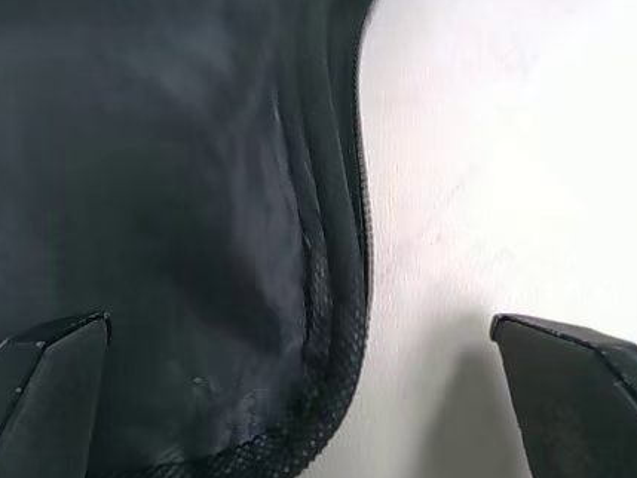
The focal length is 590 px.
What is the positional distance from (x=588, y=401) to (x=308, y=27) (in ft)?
0.343

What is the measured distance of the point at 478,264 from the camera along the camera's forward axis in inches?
5.00

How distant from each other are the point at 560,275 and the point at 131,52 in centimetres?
10.8

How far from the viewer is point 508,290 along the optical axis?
12.4cm

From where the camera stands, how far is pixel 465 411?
0.372ft

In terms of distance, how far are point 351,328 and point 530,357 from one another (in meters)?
0.032

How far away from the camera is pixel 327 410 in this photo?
0.340 feet

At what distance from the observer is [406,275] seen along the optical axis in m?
0.125

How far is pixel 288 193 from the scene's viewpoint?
12.1 cm

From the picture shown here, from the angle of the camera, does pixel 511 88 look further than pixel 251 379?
Yes

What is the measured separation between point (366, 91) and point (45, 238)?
8.1cm

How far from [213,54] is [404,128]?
0.158ft

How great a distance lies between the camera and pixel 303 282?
0.116 m

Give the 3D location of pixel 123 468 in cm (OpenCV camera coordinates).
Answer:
(-3.4, 4.1, 9.8)

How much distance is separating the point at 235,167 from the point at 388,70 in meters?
0.049

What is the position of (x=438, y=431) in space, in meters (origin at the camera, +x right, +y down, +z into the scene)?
(0.023, 0.037, 0.111)

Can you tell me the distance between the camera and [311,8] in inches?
5.79

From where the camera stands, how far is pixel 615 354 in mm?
78

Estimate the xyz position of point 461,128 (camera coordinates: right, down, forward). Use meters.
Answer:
(0.032, -0.025, 0.141)

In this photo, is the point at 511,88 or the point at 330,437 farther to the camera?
the point at 511,88
